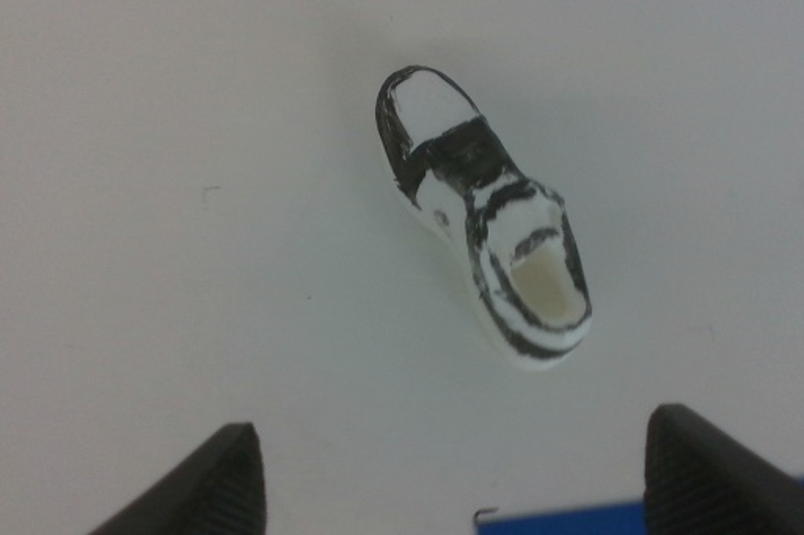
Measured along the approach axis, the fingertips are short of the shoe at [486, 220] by 19.7 centimetres.
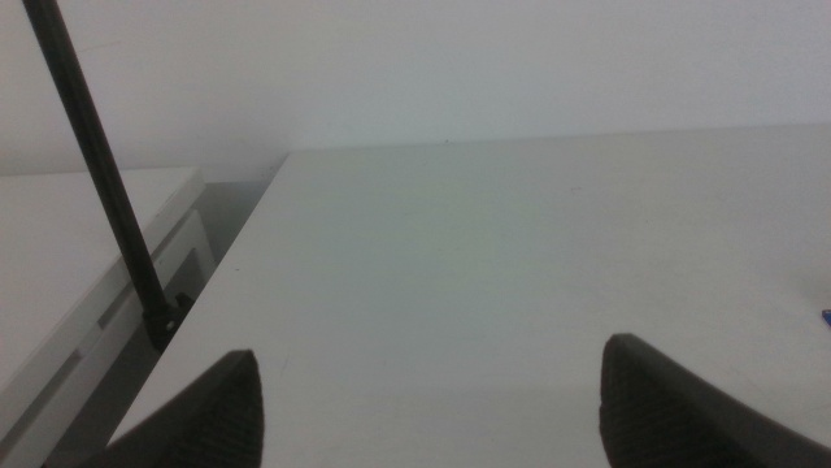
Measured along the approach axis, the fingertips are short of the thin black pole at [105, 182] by 31.3 centimetres.
